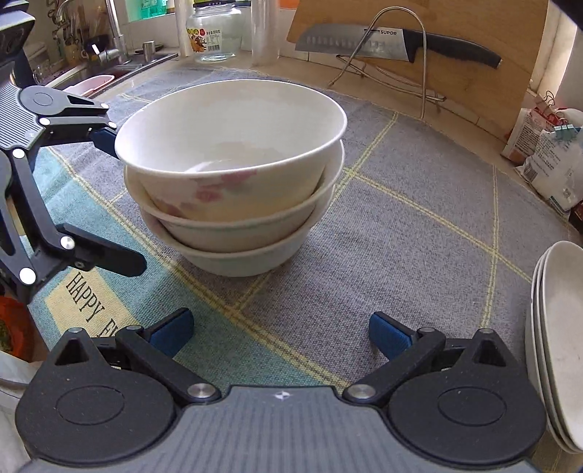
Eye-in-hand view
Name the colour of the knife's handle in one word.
Black
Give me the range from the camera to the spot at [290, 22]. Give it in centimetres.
As far as I can tell, the spot at [290, 22] is 37.1 centimetres from the camera.
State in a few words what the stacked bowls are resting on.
A checked cloth
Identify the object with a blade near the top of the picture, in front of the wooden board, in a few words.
A large kitchen knife
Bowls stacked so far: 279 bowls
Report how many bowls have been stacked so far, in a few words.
279 bowls
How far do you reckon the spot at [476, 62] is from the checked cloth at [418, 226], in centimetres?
The actual distance between the spot at [476, 62] and the checked cloth at [418, 226] is close to 24.5 centimetres.
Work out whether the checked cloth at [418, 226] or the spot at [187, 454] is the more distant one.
Ranking the checked cloth at [418, 226] and the spot at [187, 454] by depth, the farther comes out as the checked cloth at [418, 226].
